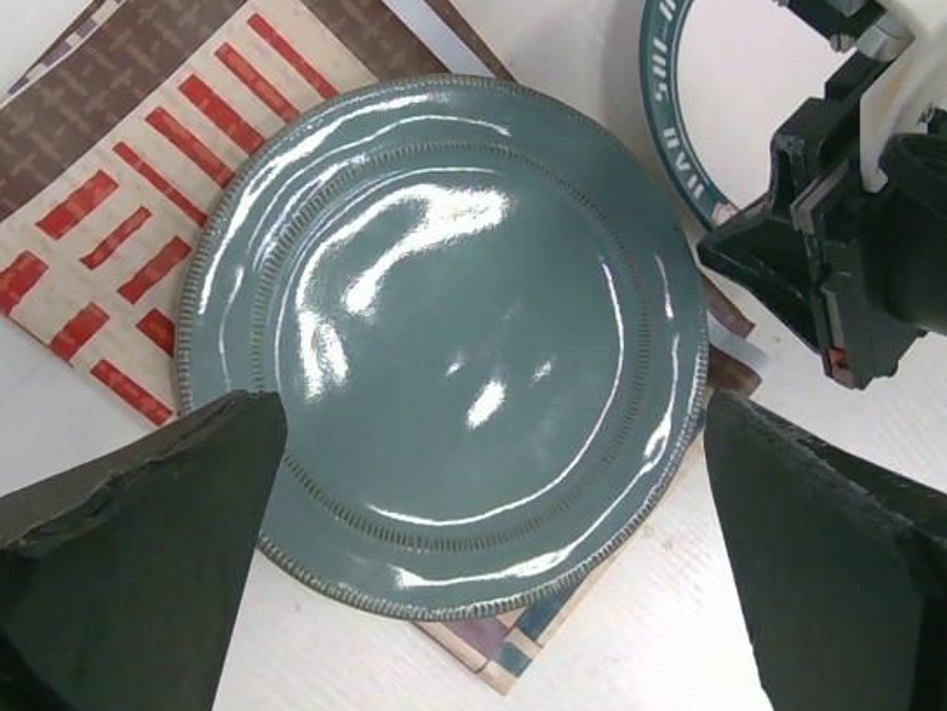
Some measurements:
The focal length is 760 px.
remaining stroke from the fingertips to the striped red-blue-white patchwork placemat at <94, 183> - 145 mm
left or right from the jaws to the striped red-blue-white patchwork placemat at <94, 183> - left
